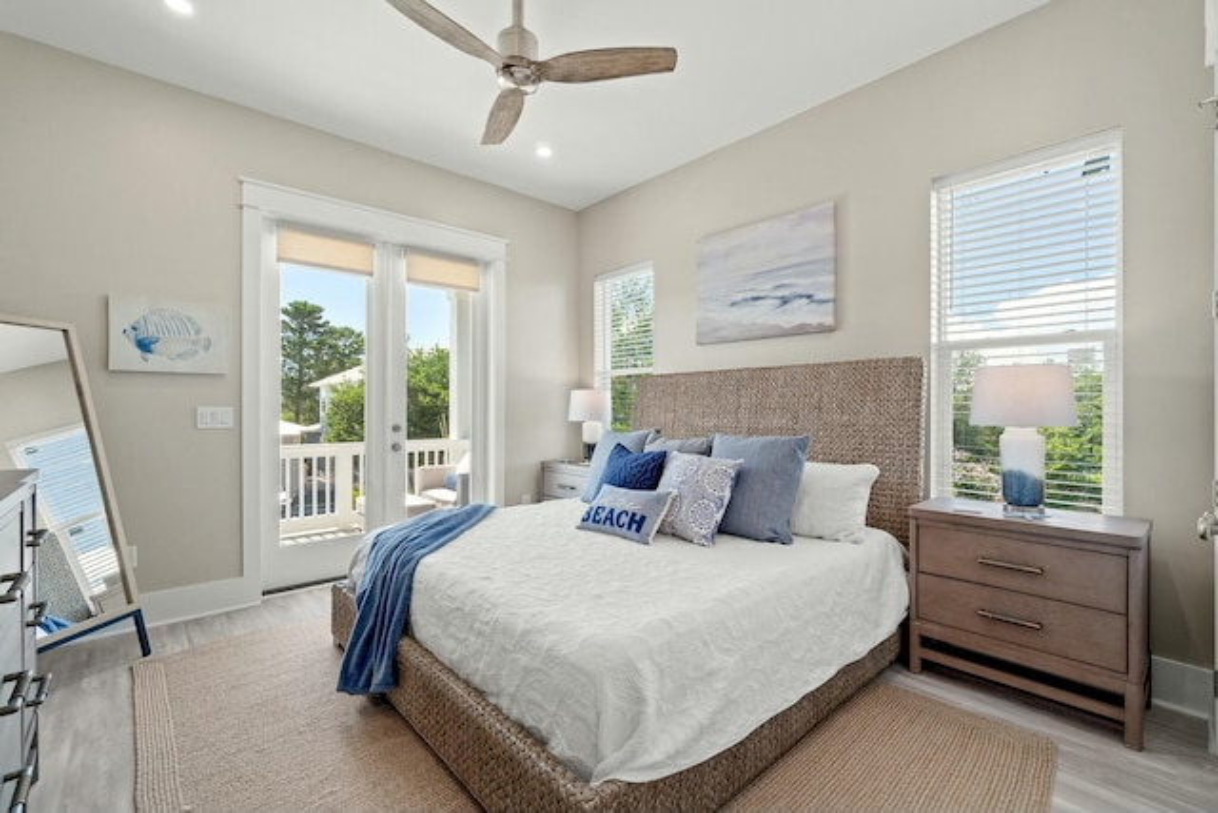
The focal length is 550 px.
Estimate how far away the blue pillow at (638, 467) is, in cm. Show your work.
Edges: (607, 464), (663, 472)
Physical size ≈ 29.1 cm
Size in the image = √((663 − 607)² + (472 − 464)²) = 57 px
Depth = focal length × physical size ÷ size in the image = 550 × 29.1 ÷ 57 = 280.8 cm
